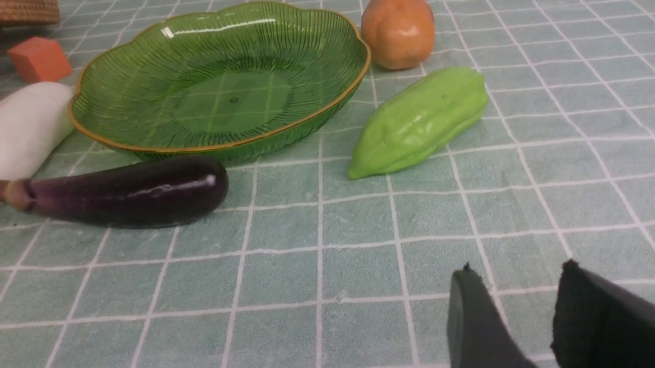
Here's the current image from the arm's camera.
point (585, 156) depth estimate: 324 mm
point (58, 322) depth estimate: 264 mm
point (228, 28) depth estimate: 475 mm
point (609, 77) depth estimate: 392 mm
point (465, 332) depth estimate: 86 mm
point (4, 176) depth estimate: 330 mm
